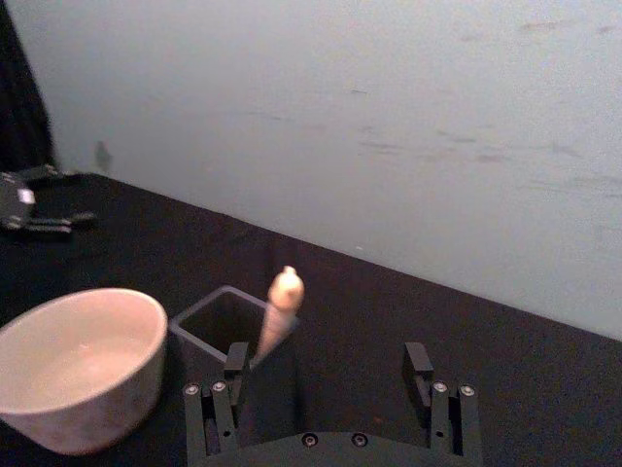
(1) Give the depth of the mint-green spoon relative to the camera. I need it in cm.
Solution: not in the image
(2) distance from camera to pixel x=541, y=15 in cm?
Solution: 32.7
(3) Find the holder and give the pixel.
Solution: x=216, y=321
